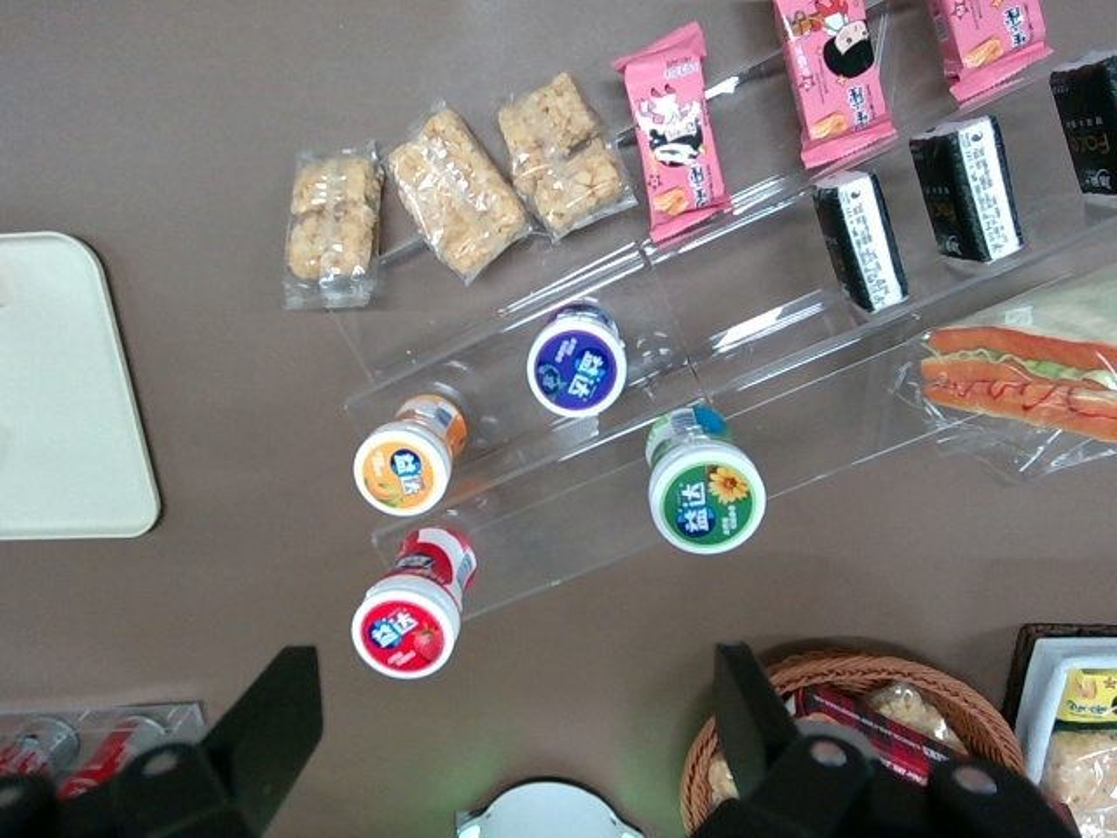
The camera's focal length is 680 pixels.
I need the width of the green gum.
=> 53 millimeters
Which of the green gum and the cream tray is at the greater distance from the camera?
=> The cream tray
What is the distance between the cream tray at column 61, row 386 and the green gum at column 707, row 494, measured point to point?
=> 565 millimeters
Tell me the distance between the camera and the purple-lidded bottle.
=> 369 millimeters
